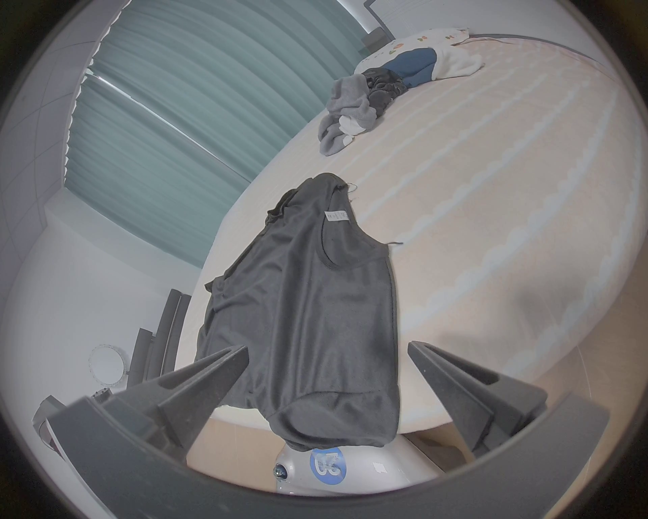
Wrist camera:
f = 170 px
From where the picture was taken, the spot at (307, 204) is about 35.0 cm away.
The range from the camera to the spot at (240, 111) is 108.8 cm.
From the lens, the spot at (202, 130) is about 111.1 cm away.
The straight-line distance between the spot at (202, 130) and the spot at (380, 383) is 192.6 cm.
